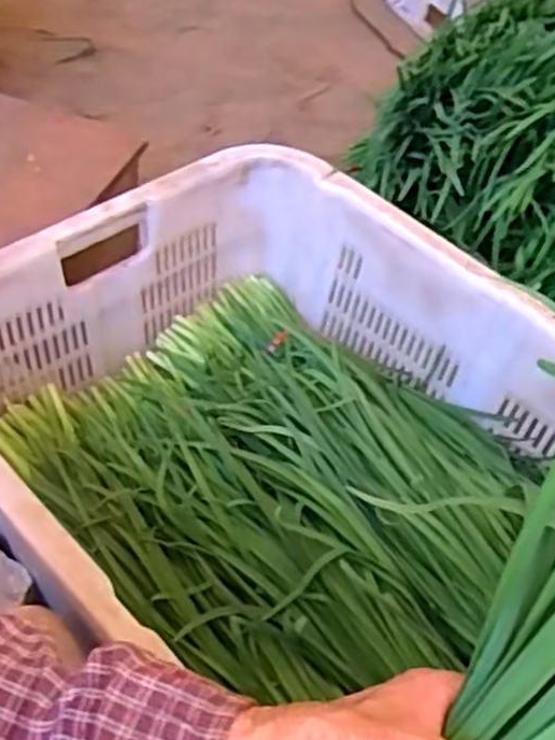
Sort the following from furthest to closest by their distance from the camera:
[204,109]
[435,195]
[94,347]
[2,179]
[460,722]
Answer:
[204,109] → [435,195] → [2,179] → [94,347] → [460,722]

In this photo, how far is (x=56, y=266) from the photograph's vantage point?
0.720 meters

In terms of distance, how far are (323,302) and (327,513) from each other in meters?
0.302

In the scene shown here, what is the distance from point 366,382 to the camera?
79.6 centimetres

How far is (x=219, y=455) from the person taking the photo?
687 mm

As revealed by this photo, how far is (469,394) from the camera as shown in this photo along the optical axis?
80.4cm

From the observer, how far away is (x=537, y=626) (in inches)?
11.41

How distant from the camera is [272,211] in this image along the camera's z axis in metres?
0.864

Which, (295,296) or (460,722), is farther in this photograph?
(295,296)

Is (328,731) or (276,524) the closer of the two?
(328,731)

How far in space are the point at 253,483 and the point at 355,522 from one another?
9.3 centimetres

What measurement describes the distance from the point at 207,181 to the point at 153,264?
0.327ft

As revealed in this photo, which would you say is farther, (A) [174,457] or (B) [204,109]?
(B) [204,109]

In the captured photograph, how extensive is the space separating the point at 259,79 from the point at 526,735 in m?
1.515

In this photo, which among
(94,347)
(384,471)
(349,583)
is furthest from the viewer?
(94,347)

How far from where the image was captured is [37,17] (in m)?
1.650

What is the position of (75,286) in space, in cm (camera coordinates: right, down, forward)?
(-19.4, -8.0, 75.5)

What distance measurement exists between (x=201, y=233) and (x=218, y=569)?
37.3cm

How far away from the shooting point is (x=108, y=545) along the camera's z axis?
650 millimetres

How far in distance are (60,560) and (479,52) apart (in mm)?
814

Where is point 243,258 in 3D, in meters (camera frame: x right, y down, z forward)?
(-0.039, -0.127, 0.912)

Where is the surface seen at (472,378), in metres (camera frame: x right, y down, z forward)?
(0.194, 0.009, 0.794)

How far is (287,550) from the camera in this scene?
0.654 meters
